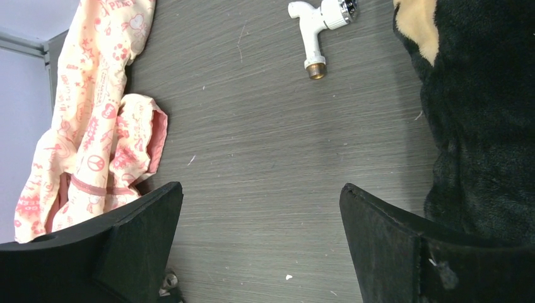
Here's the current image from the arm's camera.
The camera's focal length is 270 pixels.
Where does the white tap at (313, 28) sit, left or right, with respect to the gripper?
The white tap at (313, 28)? right.

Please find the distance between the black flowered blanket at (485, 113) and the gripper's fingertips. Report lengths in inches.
6.2 in, roughly.

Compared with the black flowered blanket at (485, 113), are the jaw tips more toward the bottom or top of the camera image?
The jaw tips are nearer the bottom of the camera image than the black flowered blanket at (485, 113).

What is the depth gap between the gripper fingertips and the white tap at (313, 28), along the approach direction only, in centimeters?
Still 26.0 cm.

